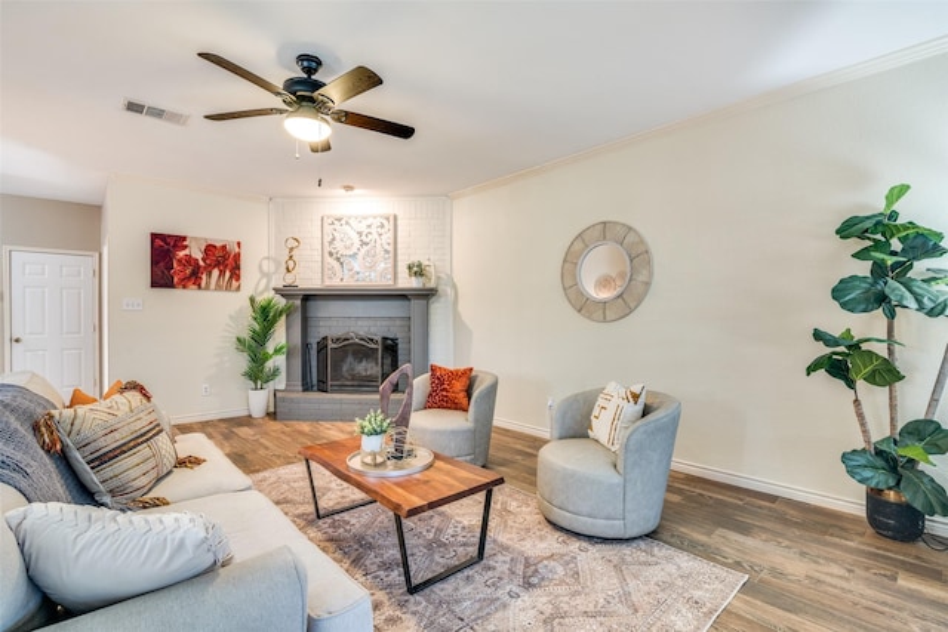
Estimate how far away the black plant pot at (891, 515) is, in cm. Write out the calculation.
Endpoints: (865, 501), (924, 531)
True span ≈ 35.6 cm
Apparent span = √((924 - 865)² + (531 - 501)²) = 66 px
Focal length ≈ 460 px
Depth = focal length × true span / apparent span = 460 × 35.6 / 66 = 248.1 cm
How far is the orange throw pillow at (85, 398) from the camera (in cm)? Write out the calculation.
Endpoints: (68, 403), (98, 399)
True span ≈ 15.2 cm
Apparent span = √((98 - 68)² + (403 - 399)²) = 30 px
Depth = focal length × true span / apparent span = 460 × 15.2 / 30 = 233.1 cm
